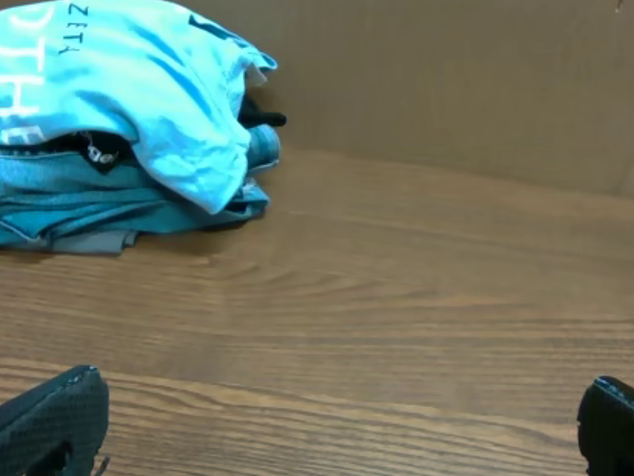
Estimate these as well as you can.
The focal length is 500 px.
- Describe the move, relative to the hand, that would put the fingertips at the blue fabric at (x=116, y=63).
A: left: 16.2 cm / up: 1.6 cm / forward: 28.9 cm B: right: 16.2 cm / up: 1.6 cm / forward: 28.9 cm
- A
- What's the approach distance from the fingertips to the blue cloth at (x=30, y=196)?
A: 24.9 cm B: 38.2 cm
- A
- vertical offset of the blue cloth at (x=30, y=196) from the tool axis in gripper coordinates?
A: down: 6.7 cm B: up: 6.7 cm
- A
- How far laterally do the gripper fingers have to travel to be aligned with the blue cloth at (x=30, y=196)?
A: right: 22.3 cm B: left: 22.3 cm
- B
